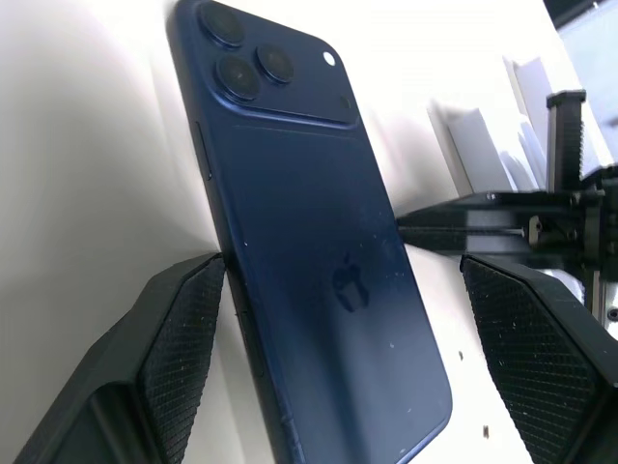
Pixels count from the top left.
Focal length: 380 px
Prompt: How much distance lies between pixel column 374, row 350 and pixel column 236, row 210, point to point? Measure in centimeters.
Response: ~6.2 centimeters

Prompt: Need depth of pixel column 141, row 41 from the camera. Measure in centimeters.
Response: ~10.9 centimeters

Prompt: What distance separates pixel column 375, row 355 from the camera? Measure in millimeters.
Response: ~121 millimeters

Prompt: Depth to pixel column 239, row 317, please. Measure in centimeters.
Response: ~10.0 centimeters

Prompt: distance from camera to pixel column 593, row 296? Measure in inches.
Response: ~5.4 inches

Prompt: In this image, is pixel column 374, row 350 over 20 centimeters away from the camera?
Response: Nope

